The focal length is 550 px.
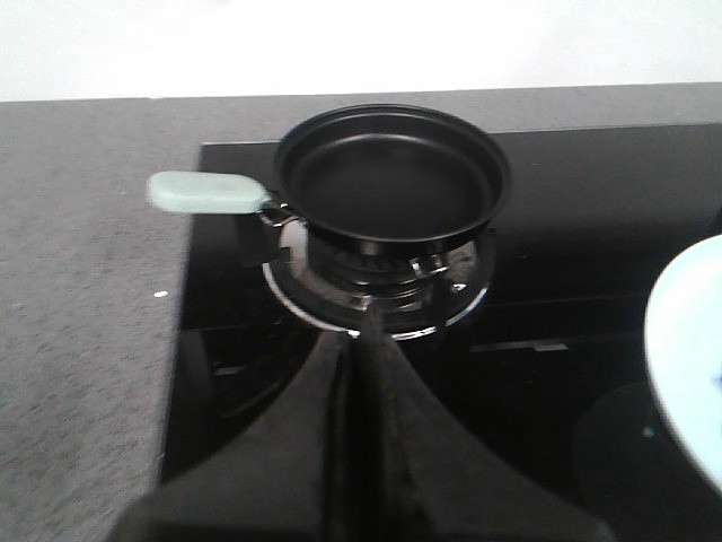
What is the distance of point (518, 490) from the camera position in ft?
0.209

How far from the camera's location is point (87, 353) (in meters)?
0.367

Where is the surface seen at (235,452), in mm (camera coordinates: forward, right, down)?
(72, -16, 26)

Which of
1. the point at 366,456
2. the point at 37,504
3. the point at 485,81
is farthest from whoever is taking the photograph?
the point at 485,81

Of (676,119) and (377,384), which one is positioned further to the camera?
(676,119)

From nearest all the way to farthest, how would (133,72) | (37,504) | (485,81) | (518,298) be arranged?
(37,504) → (518,298) → (133,72) → (485,81)

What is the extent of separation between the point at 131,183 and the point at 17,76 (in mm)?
205

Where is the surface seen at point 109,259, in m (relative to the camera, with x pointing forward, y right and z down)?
(0.432, -0.196, 0.010)

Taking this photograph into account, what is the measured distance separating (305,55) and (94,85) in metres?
0.227

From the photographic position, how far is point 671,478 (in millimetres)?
315

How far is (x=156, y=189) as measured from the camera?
0.983 feet

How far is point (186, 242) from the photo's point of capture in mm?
450

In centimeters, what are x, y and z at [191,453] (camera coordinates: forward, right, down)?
(31.6, -9.7, 11.7)

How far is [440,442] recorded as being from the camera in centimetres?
7.6

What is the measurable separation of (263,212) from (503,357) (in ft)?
0.620

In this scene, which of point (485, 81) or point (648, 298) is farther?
point (485, 81)

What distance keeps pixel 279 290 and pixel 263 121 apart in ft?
0.845

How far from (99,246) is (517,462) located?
34.4 cm

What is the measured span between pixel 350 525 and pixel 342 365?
0.029 meters

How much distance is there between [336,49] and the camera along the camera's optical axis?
602mm

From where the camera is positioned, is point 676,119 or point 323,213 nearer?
point 323,213

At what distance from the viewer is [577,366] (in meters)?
0.369

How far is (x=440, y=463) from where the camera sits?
70mm
